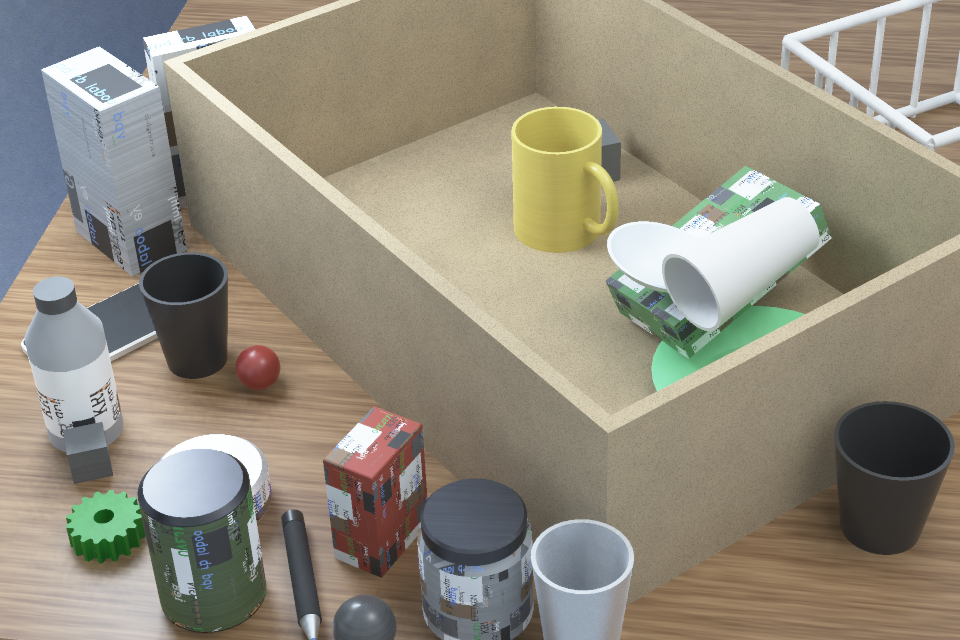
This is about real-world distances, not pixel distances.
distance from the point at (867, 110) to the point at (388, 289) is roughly 2 feet
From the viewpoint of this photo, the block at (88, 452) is 4 feet away.
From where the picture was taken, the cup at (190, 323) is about 4 feet away.
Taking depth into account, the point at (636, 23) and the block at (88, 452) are 2 feet apart.
